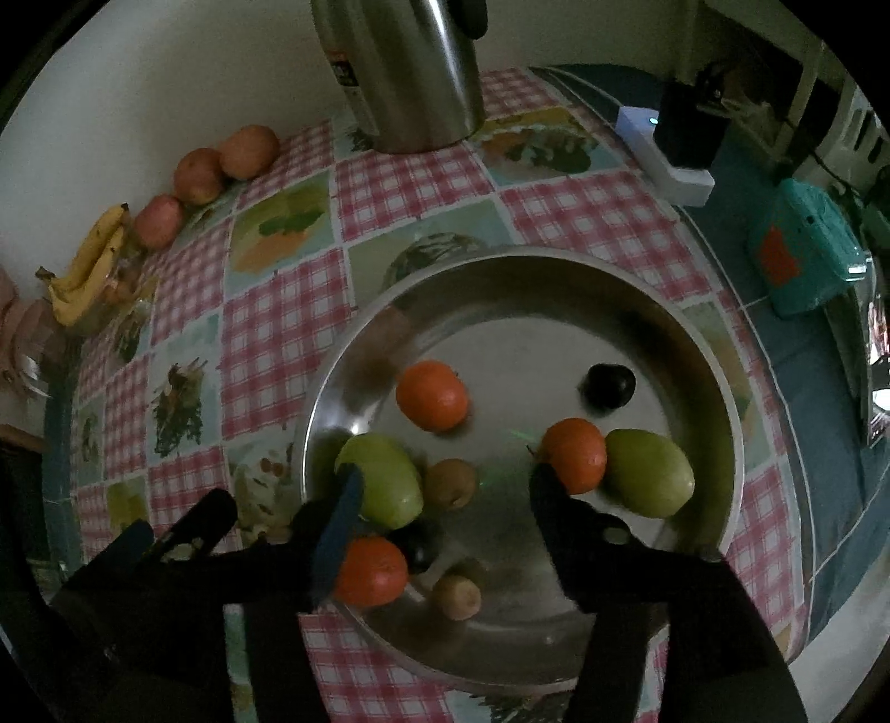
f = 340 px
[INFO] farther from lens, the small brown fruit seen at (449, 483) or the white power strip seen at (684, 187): white power strip
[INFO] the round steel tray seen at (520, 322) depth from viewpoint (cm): 19
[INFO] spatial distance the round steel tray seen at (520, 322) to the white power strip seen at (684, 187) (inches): 7
